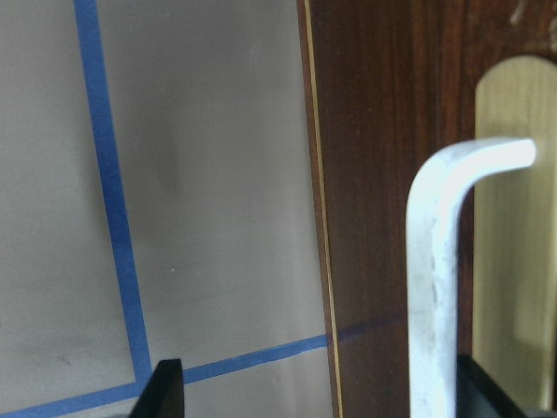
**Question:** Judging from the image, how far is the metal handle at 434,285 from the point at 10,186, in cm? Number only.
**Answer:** 20

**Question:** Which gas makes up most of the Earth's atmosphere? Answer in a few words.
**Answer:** Nitrogen gas

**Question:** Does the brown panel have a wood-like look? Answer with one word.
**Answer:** Yes

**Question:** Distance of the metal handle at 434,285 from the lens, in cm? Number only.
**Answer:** 12

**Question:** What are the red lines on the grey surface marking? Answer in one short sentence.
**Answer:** The lines on the grey surface are blue, not red, and what they mark isn't clear.

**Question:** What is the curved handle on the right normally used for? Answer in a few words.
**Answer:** Pulling something open or shut

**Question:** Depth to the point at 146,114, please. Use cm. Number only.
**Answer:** 23

